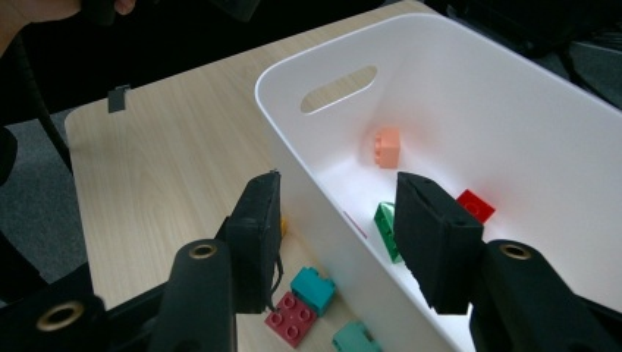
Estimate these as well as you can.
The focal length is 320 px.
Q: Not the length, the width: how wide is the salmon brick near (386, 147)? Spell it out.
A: one inch
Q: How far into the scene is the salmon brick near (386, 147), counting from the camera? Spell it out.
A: thirteen inches
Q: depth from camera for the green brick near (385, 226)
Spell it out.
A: twelve inches
